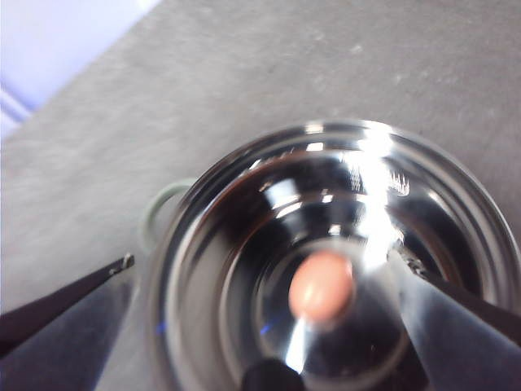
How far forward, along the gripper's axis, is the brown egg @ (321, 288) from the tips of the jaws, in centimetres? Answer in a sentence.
To be level with the brown egg @ (321, 288), the gripper must still advance 11.2cm.
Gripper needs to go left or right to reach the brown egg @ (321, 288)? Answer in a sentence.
The side of the gripper that the brown egg @ (321, 288) is on is the right.
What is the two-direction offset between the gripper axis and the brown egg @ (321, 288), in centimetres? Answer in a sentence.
The alignment correction needed for the brown egg @ (321, 288) in the end effector's frame is 4.0cm right and 9.1cm down.
